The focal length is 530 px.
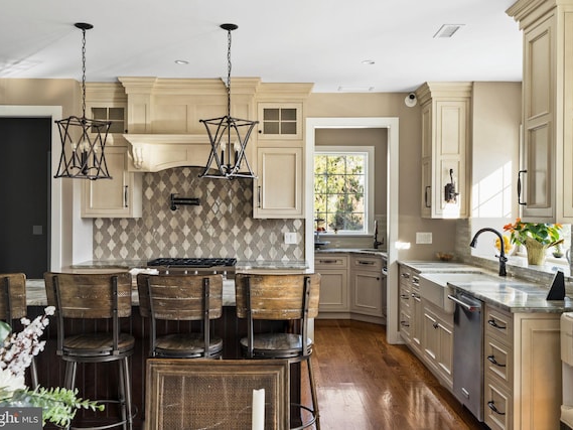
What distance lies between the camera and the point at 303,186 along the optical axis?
5.32 m

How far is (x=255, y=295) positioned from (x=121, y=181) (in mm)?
3048

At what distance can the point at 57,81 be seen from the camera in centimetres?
512

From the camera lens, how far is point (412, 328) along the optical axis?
504 centimetres

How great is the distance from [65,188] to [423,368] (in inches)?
145

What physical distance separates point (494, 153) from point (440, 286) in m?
1.67

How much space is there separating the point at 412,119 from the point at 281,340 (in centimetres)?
340

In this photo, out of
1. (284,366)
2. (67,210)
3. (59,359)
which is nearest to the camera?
(284,366)

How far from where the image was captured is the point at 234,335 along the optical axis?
10.5 feet

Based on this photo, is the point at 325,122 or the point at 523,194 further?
the point at 325,122

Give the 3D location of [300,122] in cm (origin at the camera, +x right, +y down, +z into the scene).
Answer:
(14, -92, 533)

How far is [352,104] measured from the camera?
18.4 ft

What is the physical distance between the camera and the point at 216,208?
5638mm

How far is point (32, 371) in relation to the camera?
2.81 m

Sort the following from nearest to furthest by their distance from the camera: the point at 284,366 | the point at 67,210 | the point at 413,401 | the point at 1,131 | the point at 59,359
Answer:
the point at 284,366
the point at 59,359
the point at 413,401
the point at 67,210
the point at 1,131

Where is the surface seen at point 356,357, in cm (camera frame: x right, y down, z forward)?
(66, 134, 501)

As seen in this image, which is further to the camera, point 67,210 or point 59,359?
point 67,210

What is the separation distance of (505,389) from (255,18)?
2743mm

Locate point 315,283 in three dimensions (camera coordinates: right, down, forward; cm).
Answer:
(15, 36, 280)

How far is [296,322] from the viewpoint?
326cm

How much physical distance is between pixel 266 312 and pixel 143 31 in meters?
2.31

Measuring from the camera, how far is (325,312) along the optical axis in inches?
264

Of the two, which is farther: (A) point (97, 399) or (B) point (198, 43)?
(B) point (198, 43)
